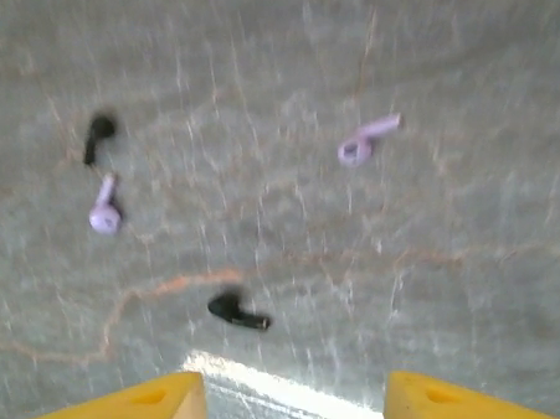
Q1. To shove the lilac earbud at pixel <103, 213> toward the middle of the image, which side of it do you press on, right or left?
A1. left

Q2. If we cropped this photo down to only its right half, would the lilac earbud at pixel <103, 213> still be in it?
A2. no

